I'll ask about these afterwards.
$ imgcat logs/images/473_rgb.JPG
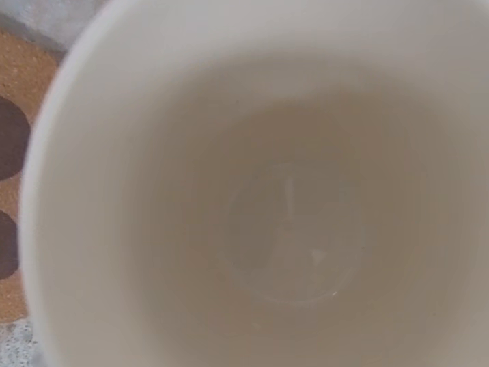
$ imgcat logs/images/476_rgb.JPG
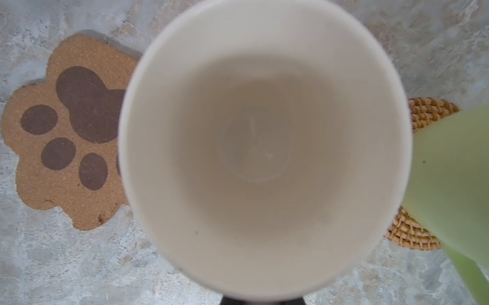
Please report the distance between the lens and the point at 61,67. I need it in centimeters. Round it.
About 18cm.
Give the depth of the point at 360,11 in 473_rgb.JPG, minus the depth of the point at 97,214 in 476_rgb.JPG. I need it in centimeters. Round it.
-11cm.
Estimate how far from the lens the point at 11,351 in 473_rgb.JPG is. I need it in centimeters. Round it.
About 18cm.
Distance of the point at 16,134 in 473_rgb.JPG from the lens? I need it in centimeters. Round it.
About 19cm.
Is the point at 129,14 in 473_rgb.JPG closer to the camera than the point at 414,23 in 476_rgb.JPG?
Yes.
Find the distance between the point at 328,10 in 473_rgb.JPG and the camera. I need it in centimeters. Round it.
About 8cm.
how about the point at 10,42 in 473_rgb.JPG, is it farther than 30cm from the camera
No.
